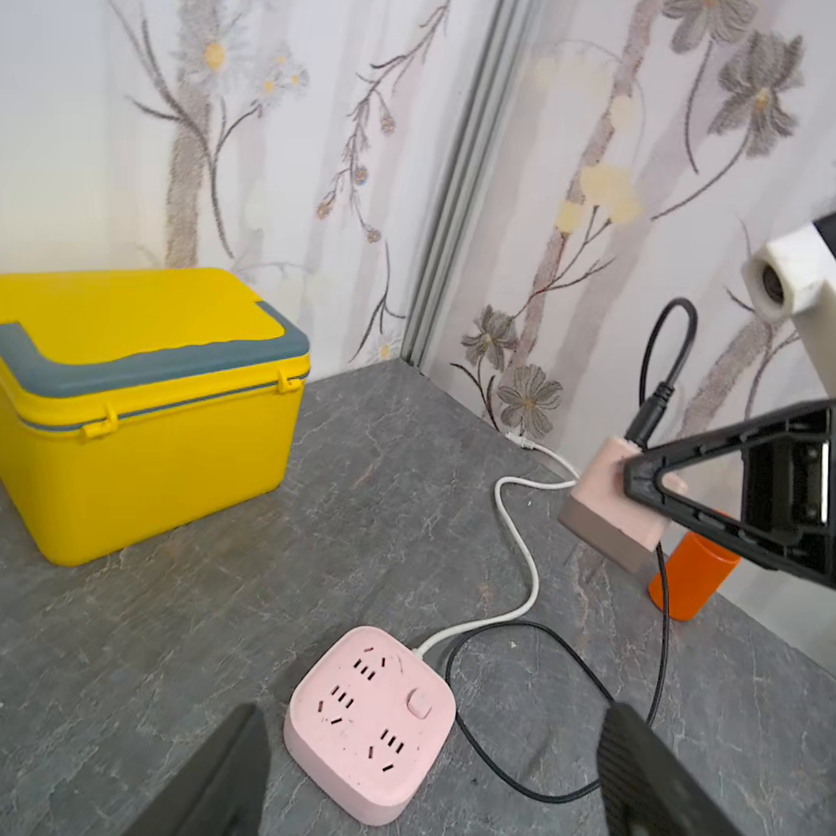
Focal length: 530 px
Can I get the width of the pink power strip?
9.8 centimetres.

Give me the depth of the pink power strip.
36.0 centimetres.

